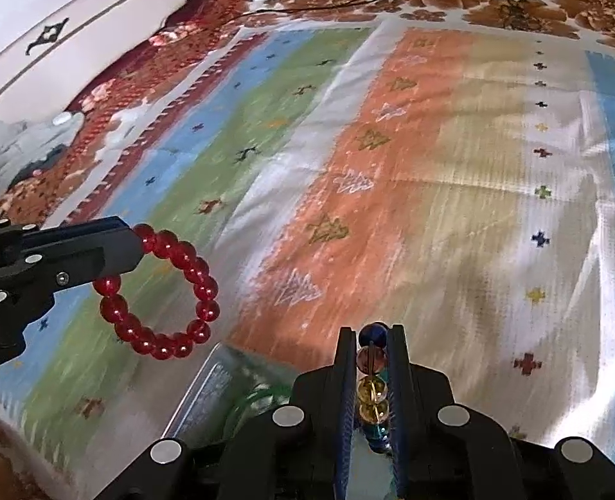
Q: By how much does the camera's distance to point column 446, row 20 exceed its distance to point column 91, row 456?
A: about 348 millimeters
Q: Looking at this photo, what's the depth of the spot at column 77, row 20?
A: about 797 millimeters
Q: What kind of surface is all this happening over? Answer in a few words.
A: A striped, patterned cloth
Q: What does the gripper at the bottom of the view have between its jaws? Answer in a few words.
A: A string of multicoloured beads
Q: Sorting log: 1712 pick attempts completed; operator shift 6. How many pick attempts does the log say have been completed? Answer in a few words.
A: 1712 pick attempts
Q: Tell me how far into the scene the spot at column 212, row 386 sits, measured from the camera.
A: about 236 millimeters
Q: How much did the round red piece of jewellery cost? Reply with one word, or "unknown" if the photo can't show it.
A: Unknown
